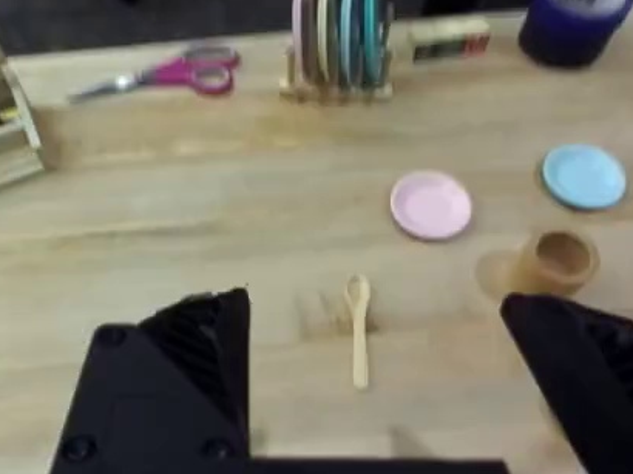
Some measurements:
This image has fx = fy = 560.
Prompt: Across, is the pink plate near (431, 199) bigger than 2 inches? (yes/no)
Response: Yes.

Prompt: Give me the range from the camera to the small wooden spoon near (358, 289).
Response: 20.9 inches.

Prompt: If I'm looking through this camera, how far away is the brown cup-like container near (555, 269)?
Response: 20.0 inches.

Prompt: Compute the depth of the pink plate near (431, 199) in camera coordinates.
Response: 22.4 inches.

